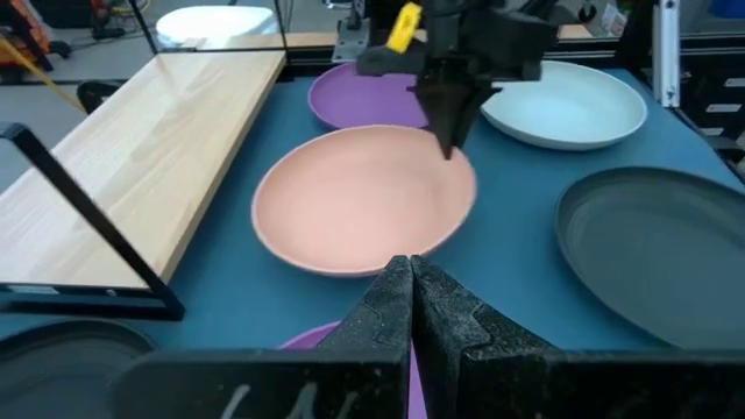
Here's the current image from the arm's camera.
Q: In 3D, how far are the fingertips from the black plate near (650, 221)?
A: 13.4 in.
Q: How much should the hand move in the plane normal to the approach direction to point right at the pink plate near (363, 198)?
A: Left 0.9 in, down 2.4 in.
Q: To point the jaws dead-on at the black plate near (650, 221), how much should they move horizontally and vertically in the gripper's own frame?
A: Right 9.6 in, down 2.8 in.
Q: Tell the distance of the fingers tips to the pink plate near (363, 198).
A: 10.9 in.
